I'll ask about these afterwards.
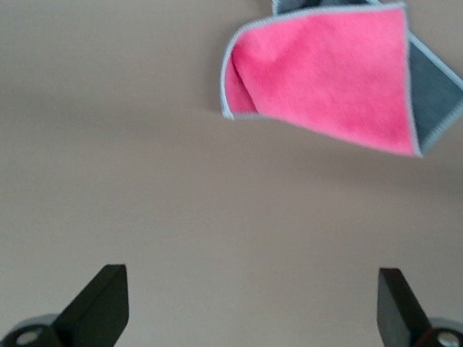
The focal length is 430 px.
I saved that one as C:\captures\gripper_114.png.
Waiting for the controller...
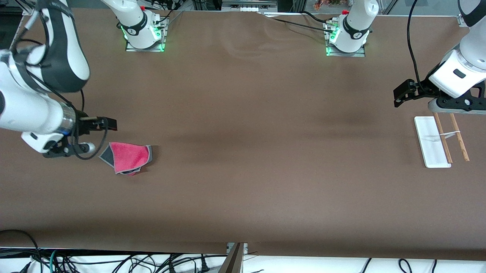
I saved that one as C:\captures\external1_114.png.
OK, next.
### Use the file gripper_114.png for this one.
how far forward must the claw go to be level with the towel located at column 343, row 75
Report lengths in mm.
about 237 mm

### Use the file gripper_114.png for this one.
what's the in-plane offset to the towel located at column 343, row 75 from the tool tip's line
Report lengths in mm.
right 66 mm, then up 74 mm

